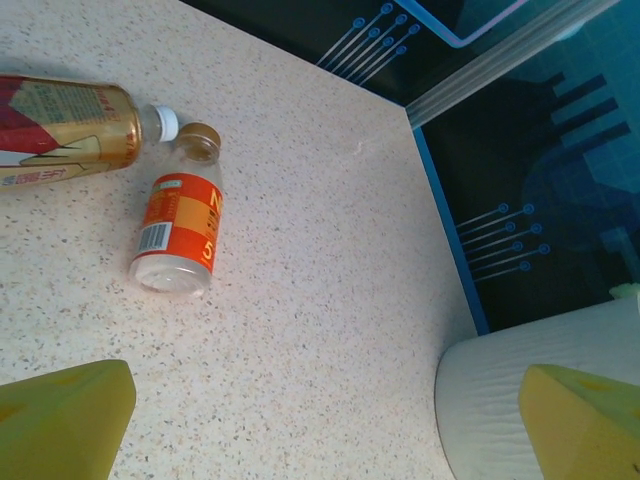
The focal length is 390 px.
quick one: does the orange-red label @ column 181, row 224 have to move left or right to line up with the gripper?
A: left B: right
B
Judging by the picture, is the white ribbed bin @ column 596, row 339 right of the gripper or left of it?
A: left B: right
B
with the orange-red label as reference, is the white ribbed bin @ column 596, row 339 up or down in the image
A: up B: down
B
